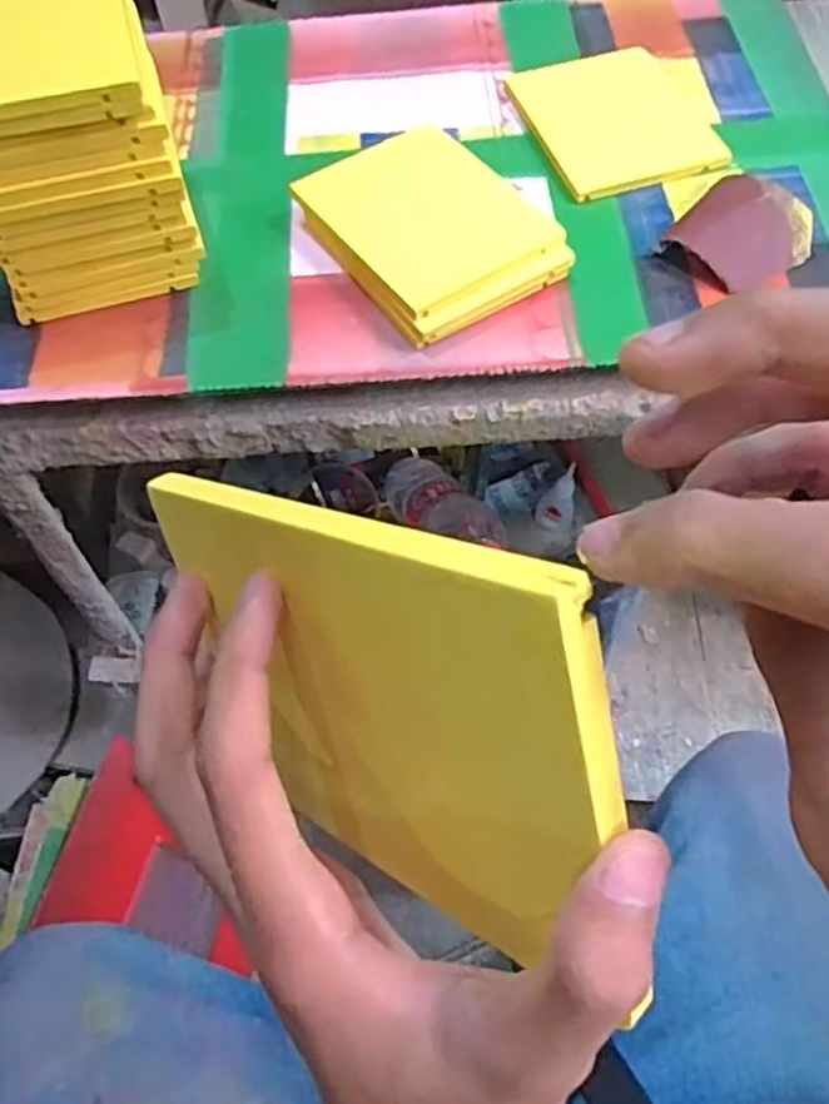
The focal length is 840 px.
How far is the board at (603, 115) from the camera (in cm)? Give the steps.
Endpoints: (504, 79), (730, 163)
Real size ≈ 16.8 cm
Size in the image = √((730 - 504)² + (163 - 79)²) = 241 px
Distance from the camera = focal length × real size / size in the image = 840 × 16.8 / 241 = 58.6 cm
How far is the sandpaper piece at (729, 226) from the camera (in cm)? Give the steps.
Endpoints: (701, 278), (789, 191)
Real size ≈ 7.5 cm
Size in the image = √((789 - 701)² + (278 - 191)²) = 124 px
Distance from the camera = focal length × real size / size in the image = 840 × 7.5 / 124 = 50.8 cm
